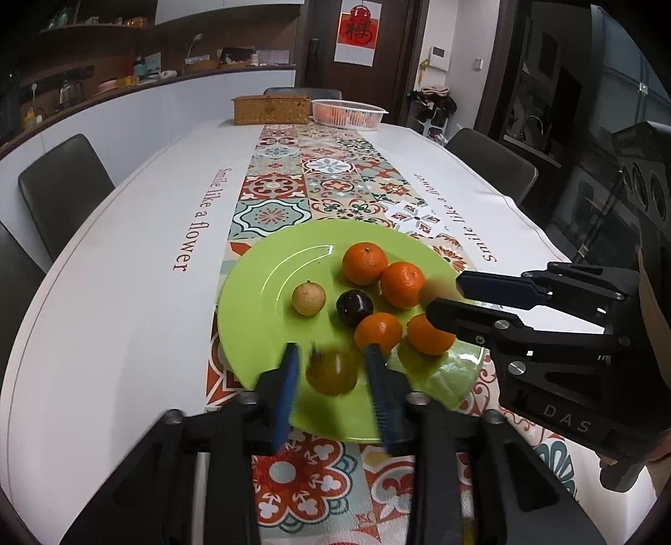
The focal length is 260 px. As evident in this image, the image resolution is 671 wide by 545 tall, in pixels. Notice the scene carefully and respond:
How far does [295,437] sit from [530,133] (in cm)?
322.4

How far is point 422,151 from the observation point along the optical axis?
656mm

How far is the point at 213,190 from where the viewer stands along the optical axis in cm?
35.2

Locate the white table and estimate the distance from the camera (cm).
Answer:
[125, 273], 21.8 cm

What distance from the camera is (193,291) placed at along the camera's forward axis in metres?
0.215

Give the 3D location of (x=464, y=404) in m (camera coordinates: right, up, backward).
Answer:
(0.102, -0.093, -0.165)

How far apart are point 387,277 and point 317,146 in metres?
0.469

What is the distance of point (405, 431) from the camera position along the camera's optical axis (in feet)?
0.222

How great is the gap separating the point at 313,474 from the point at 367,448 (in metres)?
0.039

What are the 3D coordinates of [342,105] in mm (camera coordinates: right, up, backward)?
(39, 714, -847)

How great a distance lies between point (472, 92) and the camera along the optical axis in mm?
1293

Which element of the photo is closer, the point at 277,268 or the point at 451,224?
the point at 277,268

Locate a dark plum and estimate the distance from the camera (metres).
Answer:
(355,308), 0.191 metres

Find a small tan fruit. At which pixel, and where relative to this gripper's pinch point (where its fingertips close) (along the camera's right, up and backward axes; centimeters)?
(309, 299), offset (-1.7, 2.4, -6.0)

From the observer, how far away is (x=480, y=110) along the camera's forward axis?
1282 millimetres

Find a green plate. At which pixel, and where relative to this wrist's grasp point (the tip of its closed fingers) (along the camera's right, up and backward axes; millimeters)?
[268,268], offset (-56, 49, -91)

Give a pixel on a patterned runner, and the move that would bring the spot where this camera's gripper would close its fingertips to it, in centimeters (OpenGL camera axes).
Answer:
(331, 167), offset (-0.3, 25.6, -32.1)

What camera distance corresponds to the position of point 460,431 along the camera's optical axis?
0.209 feet

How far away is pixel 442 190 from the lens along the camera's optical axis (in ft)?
1.466

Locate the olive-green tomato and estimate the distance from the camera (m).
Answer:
(331, 374), 0.109 m

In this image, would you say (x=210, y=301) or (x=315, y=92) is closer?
(x=210, y=301)

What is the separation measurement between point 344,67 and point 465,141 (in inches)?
65.90

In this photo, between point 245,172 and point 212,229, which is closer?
point 212,229
